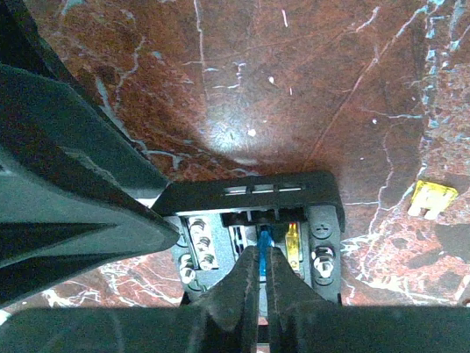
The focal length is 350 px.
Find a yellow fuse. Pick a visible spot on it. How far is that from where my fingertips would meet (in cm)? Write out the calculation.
Where the fingertips would meet: at (253, 251), depth ≈ 14.9 cm
Yellow fuse: at (434, 198), depth ≈ 16.4 cm
Forward = object depth - fingertip depth = 16.4 - 14.9 = 1.5 cm
Right of the fingertips ≈ 8.6 cm
Down from the fingertips ≈ -2.4 cm
Total distance = sqrt(forward^2 + right^2 + down^2) = sqrt(1.5^2 + 8.6^2 + (-2.4)^2) = 9.1 cm
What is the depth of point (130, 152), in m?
0.143
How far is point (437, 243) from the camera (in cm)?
18.0
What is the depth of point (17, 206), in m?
0.094
